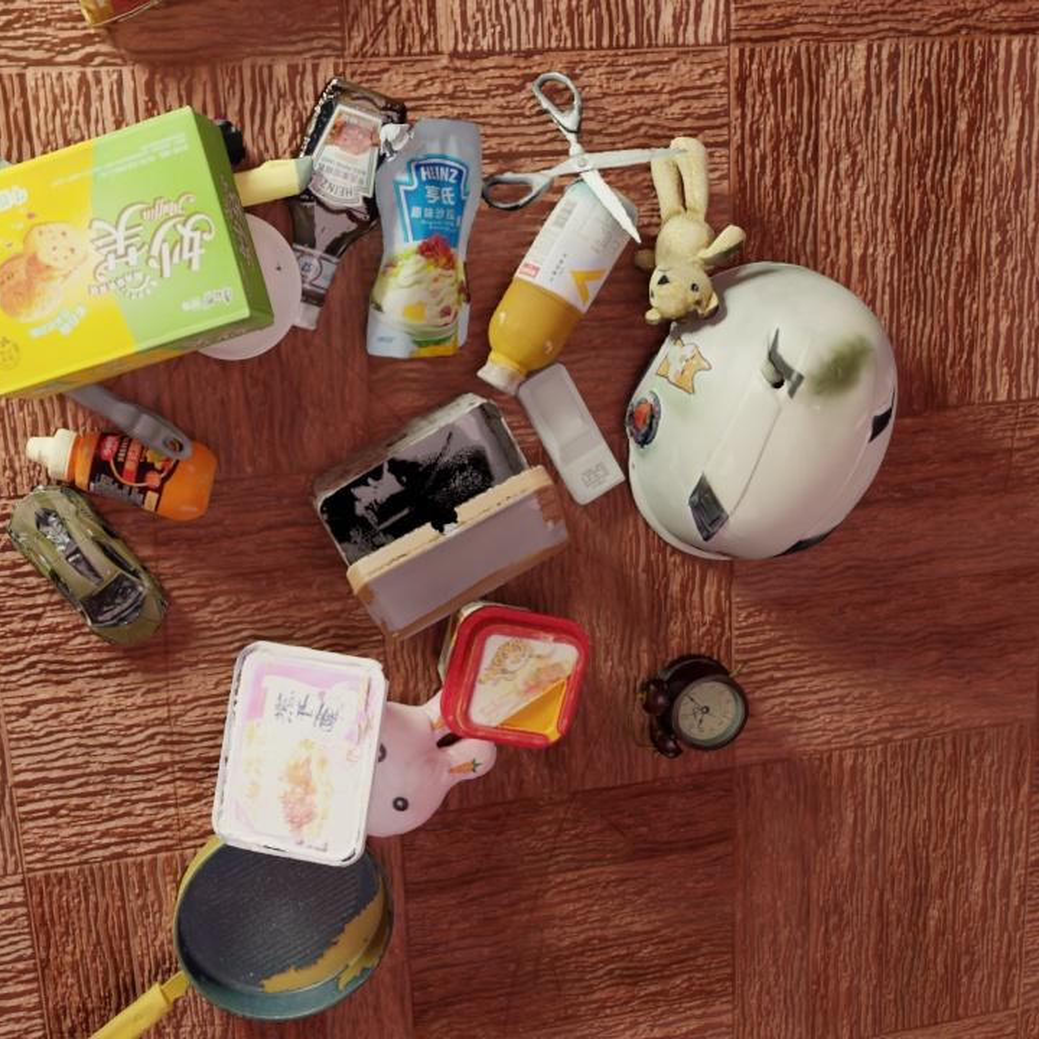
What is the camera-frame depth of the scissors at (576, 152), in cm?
107.4
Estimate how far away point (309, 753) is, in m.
1.100
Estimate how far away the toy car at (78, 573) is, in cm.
109.3
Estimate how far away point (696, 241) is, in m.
1.077
